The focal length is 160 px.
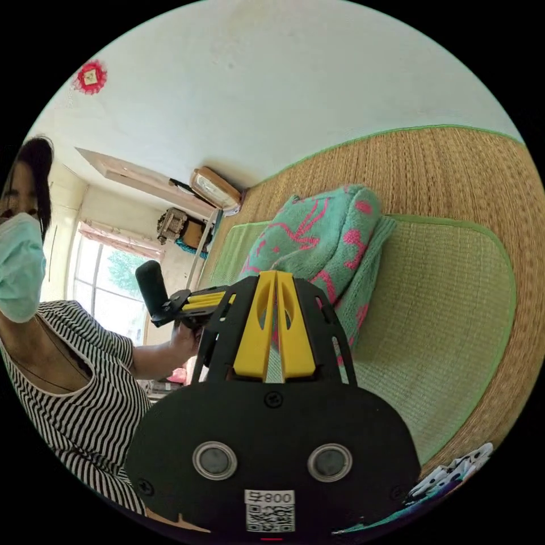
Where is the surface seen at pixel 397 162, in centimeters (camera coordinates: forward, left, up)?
(20.9, -24.2, 22.7)

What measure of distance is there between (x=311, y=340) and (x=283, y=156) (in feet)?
1.995

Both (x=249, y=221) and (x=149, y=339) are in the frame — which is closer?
(x=249, y=221)

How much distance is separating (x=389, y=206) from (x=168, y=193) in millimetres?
2116

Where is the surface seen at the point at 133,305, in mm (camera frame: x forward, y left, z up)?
(2416, 2850, -572)

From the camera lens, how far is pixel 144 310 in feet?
8.336

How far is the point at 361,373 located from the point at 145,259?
124.68 inches

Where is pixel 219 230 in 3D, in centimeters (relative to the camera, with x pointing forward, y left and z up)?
(105.1, 39.1, 32.8)

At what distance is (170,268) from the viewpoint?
255.5 cm

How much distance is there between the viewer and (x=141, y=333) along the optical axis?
257.0 centimetres

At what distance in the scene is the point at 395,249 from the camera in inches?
7.94

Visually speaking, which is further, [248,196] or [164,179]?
[164,179]

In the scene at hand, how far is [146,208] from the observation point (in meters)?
2.070

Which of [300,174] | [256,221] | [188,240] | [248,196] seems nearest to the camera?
[300,174]

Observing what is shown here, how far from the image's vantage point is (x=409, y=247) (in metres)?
0.185

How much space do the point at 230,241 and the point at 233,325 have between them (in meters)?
0.759

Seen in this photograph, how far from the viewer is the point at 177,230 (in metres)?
1.883

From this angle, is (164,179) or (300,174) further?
(164,179)

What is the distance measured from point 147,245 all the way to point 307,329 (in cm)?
308.7

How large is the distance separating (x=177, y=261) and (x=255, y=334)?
3100 millimetres

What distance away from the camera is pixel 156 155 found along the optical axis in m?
0.591

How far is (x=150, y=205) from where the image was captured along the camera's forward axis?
2086 mm

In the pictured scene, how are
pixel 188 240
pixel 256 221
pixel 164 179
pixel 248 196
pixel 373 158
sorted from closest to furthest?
pixel 373 158 < pixel 256 221 < pixel 248 196 < pixel 164 179 < pixel 188 240
